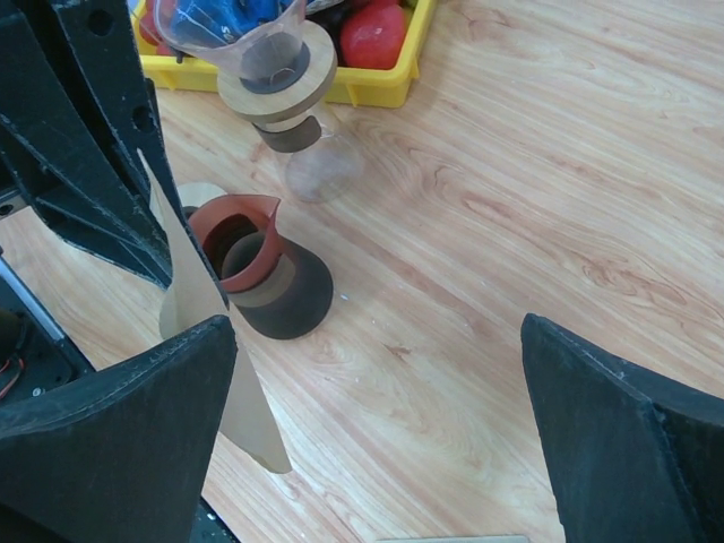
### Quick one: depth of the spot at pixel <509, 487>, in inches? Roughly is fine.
about 14 in

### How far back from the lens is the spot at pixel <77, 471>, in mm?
about 74 mm

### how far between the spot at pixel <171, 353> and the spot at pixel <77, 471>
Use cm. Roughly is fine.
about 4 cm

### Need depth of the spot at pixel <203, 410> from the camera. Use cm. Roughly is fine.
about 12 cm

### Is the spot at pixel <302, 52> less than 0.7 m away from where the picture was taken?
yes

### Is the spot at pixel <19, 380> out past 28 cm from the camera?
yes

